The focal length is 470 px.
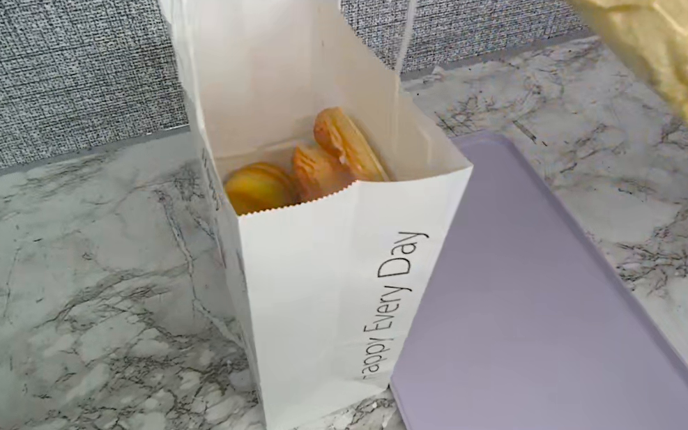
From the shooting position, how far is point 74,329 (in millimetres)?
443

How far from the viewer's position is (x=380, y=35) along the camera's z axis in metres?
0.678

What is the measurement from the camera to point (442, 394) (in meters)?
0.422

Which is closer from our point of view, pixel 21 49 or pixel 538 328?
pixel 538 328

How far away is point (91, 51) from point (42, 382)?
0.344 meters

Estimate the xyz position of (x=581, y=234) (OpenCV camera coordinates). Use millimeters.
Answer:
(263, 20, 526)

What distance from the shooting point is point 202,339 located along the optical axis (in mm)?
445

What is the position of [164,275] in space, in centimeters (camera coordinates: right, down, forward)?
(-18.7, 5.9, 48.3)

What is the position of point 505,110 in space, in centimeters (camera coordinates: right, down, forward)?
(22.7, -13.8, 66.3)

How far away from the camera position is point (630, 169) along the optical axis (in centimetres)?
60.3

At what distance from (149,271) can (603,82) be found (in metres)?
0.679

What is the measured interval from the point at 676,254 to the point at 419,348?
31.8 cm

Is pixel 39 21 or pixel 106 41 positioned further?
pixel 106 41

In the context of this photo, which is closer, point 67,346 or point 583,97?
point 67,346

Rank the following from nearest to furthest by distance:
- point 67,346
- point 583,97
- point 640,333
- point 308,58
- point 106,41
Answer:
point 308,58
point 67,346
point 640,333
point 106,41
point 583,97

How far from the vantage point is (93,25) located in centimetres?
51.9

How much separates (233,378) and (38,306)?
0.696 feet

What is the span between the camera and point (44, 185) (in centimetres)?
54.5

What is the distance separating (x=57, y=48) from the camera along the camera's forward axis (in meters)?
0.521

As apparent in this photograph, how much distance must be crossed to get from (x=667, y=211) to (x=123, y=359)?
61.7 cm

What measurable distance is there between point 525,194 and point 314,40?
1.088 feet

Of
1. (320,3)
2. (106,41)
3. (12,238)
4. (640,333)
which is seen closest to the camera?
(320,3)

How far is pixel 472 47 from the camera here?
75.5 centimetres
